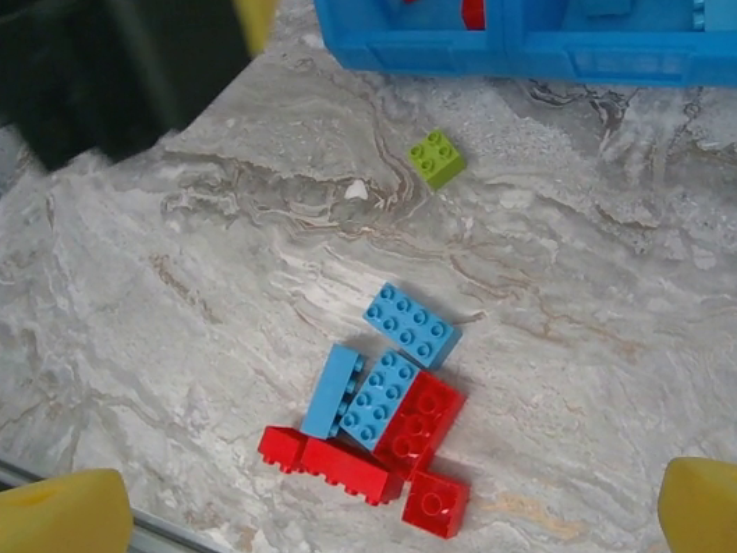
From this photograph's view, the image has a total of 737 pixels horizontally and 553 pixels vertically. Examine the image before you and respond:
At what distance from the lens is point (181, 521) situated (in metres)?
0.433

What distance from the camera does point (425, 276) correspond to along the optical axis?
1.308ft

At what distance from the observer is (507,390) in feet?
1.140

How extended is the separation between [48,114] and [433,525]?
288 mm

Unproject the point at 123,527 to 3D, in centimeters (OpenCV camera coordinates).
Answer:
(-4.2, 4.3, 9.4)

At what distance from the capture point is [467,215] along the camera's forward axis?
39.8 centimetres

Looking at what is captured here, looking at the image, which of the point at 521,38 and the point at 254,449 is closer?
the point at 521,38

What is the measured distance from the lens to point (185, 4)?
15.0 cm

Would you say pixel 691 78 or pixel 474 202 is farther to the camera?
pixel 474 202

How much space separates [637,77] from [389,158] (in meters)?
0.189

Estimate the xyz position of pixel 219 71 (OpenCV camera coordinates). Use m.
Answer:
(-0.045, -0.062, 0.165)

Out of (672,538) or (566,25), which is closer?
(672,538)

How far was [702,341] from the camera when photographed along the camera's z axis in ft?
1.001

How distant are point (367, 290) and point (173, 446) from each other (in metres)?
0.213

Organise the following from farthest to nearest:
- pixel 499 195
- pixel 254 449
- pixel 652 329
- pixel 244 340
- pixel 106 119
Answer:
pixel 244 340 → pixel 254 449 → pixel 499 195 → pixel 652 329 → pixel 106 119

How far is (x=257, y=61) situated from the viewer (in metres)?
0.556

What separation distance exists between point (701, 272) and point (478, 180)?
0.528 ft

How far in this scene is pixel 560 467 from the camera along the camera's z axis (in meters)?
0.320

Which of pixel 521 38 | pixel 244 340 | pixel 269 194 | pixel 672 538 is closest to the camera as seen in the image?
pixel 672 538

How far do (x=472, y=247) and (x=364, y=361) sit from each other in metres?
0.115

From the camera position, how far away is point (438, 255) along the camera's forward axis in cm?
39.9

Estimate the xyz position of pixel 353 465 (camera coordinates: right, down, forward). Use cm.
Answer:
(-1.0, 12.1, 34.7)

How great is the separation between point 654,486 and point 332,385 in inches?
8.05
